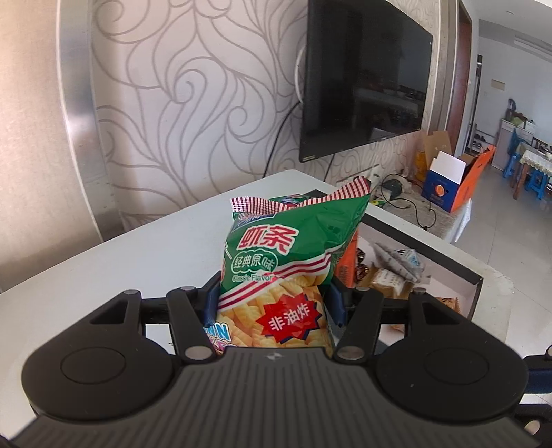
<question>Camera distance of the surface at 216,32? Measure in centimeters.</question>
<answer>43 centimeters.</answer>
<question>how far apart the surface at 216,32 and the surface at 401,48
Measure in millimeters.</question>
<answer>723 millimeters.</answer>
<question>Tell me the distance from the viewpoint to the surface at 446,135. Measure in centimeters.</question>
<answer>135 centimeters.</answer>
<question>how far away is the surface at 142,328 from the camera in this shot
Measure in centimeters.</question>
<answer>7 centimeters.</answer>
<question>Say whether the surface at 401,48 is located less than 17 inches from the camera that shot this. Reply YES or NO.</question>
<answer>NO.</answer>
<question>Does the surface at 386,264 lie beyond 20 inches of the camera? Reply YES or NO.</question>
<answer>NO.</answer>
